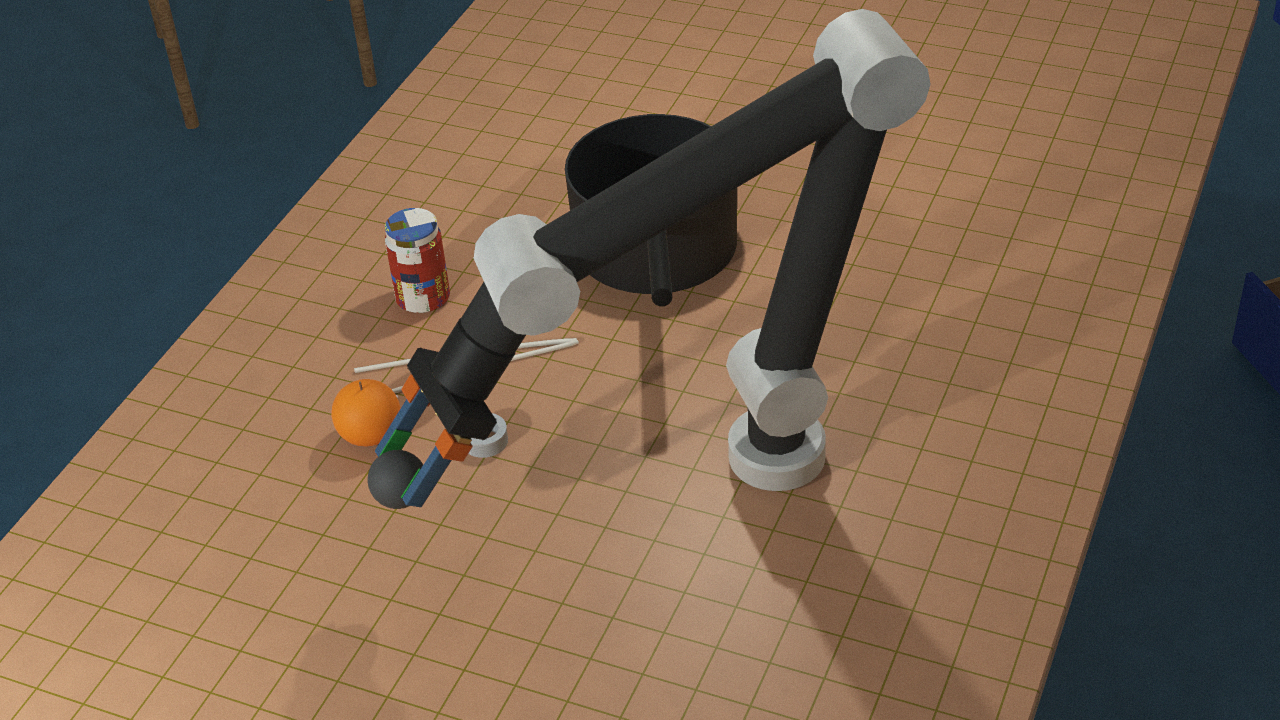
Relative to the camera, is the ball at x=392, y=477 farther off than the jar at x=416, y=260? Write 1 for yes and 0 for no.
0
What distance is the surface at x=608, y=157 from the camera at, in cm?
~227 cm
Range to the surface at x=979, y=626, in cm?
~179 cm
Tell which is farther away: the surface at x=786, y=715 or the surface at x=667, y=122.
The surface at x=667, y=122
